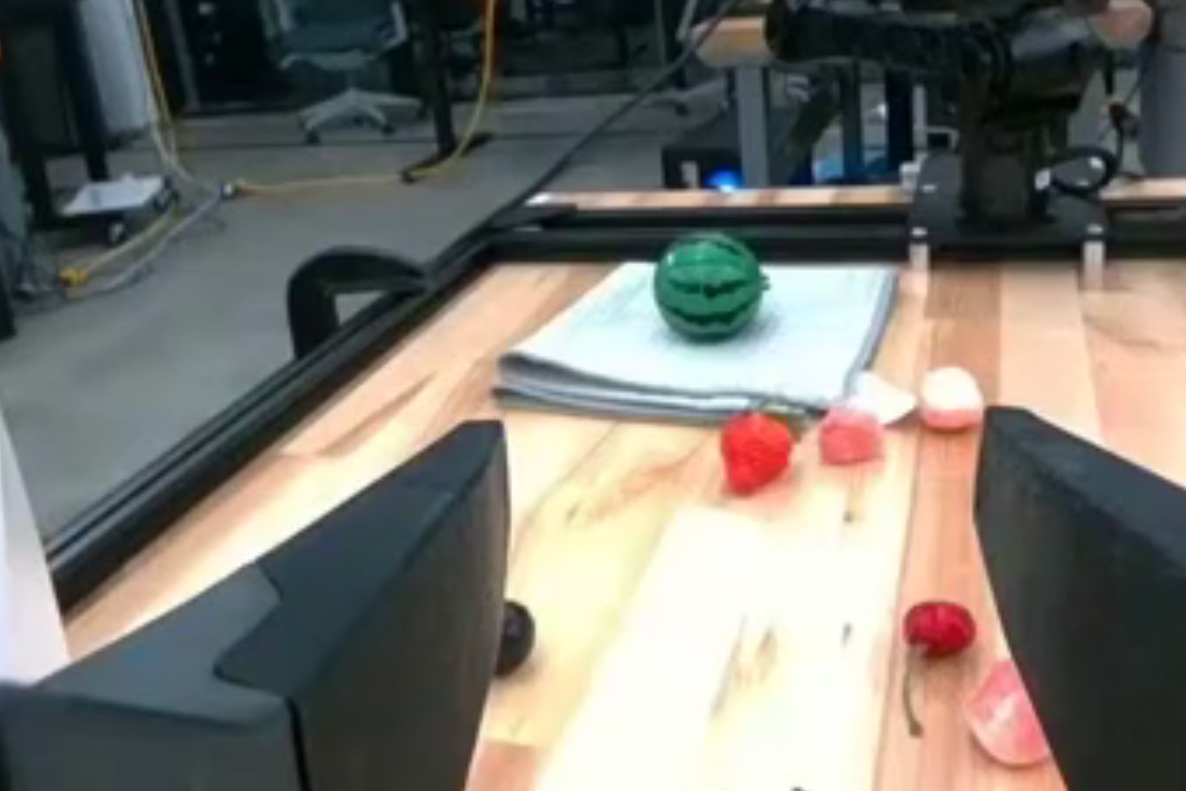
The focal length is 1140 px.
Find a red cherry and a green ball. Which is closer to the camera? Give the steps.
Red cherry: pixel (753, 435), depth ≈ 50.0 cm
Green ball: pixel (708, 285), depth ≈ 61.9 cm
Comparison: 50.0 < 61.9
Closer to the camera: red cherry
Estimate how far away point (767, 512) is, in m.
0.47
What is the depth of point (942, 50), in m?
0.71
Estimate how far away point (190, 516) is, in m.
0.53
